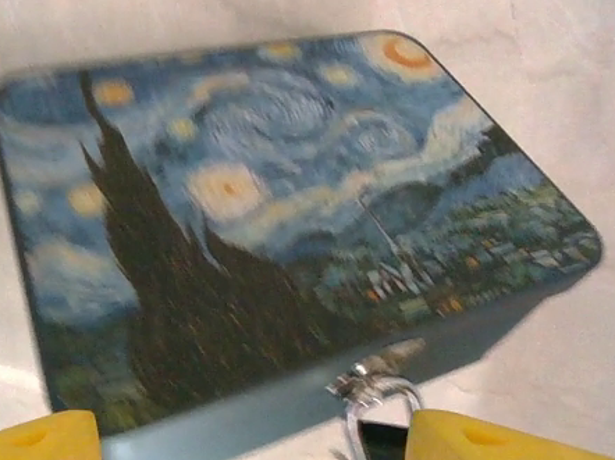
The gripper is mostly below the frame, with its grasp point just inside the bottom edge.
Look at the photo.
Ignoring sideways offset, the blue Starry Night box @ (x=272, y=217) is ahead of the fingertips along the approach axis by 3.5 inches.
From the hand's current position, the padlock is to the right.
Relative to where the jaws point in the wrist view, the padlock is 2.8 inches down.
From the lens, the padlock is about 7.2 inches away.
